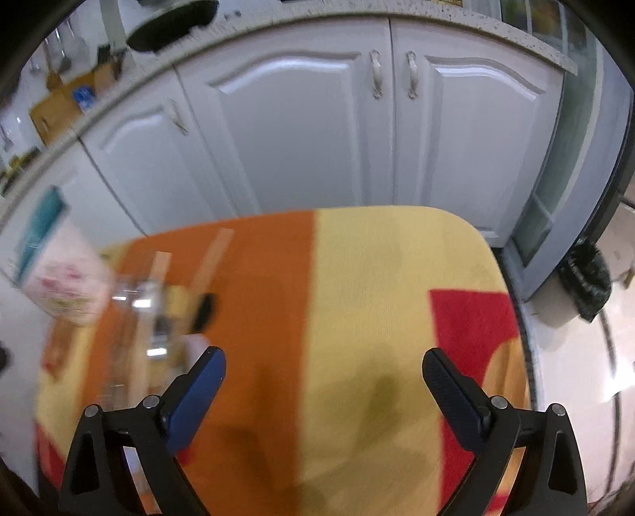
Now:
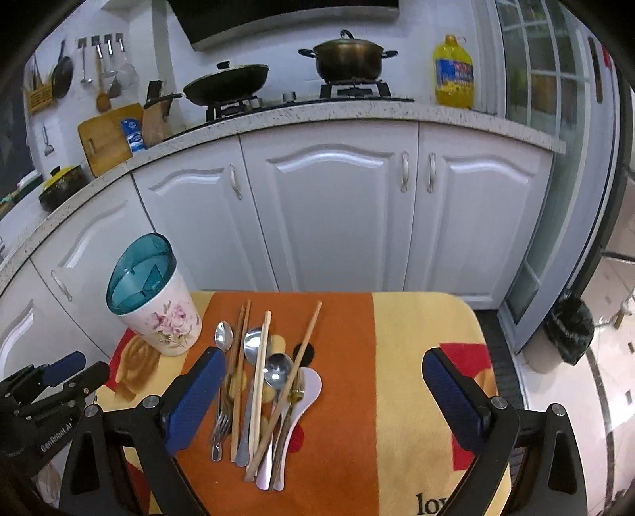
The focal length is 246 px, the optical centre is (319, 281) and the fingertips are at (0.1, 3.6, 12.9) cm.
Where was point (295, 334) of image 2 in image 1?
[198, 282]
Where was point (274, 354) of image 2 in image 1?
[168, 314]
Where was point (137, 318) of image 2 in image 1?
[27, 287]
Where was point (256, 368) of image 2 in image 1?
[139, 335]
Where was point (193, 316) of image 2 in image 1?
[96, 274]
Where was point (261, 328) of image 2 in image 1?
[154, 277]
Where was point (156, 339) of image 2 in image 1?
[54, 308]
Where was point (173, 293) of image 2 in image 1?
[61, 252]
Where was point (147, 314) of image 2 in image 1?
[31, 281]
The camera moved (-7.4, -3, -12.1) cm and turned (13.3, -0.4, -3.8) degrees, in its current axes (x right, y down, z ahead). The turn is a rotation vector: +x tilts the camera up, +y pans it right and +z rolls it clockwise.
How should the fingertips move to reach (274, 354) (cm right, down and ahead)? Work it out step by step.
In image 1: (168, 314)
Lens distortion: too large to triangulate
Depth ≈ 27.4 cm
Right of the camera ≈ -5.3 cm
Down from the camera ≈ 8.5 cm
Offset = (right, down, depth) - fingertips = (-5.3, 8.5, 27.4) - (0.1, 3.6, 12.9) = (-5.4, 4.9, 14.5) cm
Between the fingers? no
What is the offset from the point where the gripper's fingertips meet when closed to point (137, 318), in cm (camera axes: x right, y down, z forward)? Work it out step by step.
In image 1: (27, 287)
Lens distortion: too large to triangulate
Depth ≈ 22.9 cm
Right of the camera ≈ -21.5 cm
Down from the camera ≈ 4.3 cm
Offset = (right, down, depth) - fingertips = (-21.5, 4.3, 22.9) - (0.1, 3.6, 12.9) = (-21.6, 0.7, 10.0) cm
Between the fingers? no
